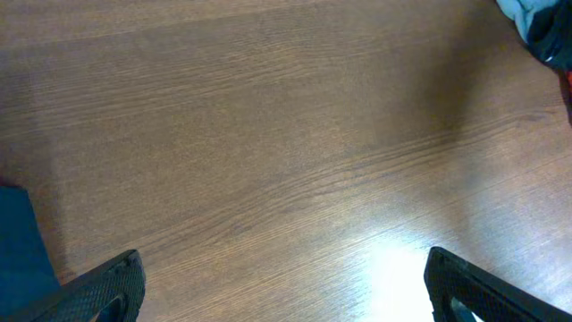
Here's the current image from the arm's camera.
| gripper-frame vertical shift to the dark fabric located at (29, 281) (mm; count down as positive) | +135 |
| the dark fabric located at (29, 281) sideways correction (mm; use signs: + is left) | +228 |
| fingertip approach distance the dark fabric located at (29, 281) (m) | 0.11 |
